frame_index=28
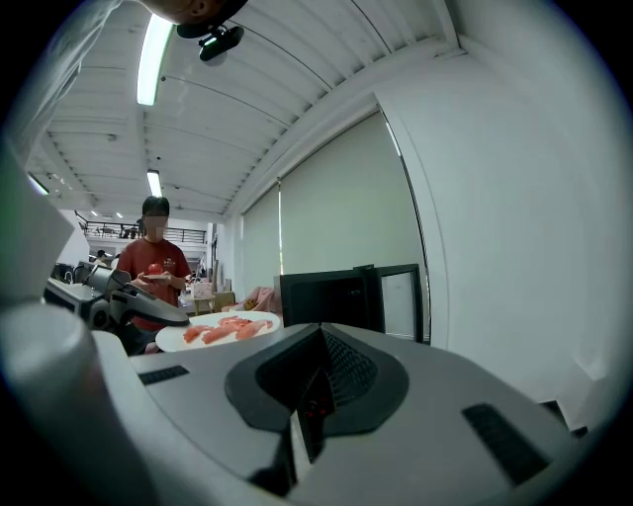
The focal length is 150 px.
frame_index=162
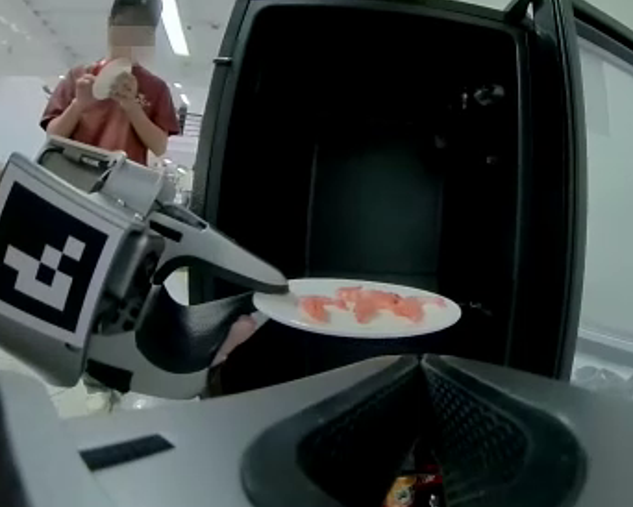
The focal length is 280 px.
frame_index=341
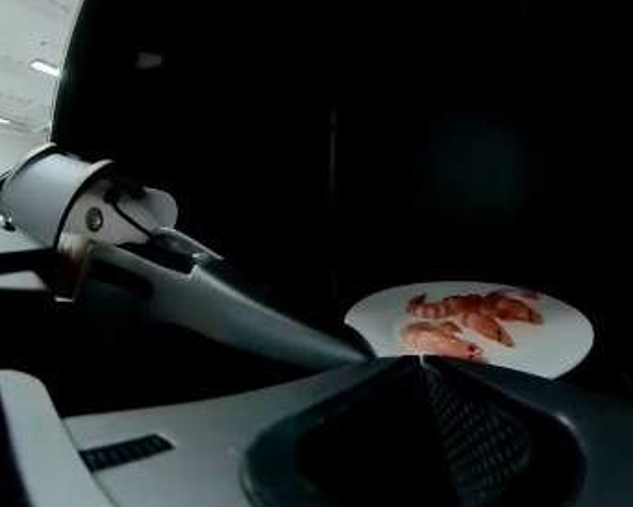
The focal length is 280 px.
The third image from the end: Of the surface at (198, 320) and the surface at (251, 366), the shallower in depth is the surface at (251, 366).
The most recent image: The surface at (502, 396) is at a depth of 2.5 in.
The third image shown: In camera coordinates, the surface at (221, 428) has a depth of 2.5 in.
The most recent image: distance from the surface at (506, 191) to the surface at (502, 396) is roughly 11.0 in
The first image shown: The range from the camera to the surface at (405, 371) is 1.8 in.
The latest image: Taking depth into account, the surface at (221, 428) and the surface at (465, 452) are 3.1 in apart.
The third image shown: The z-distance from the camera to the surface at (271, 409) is 2.8 in.
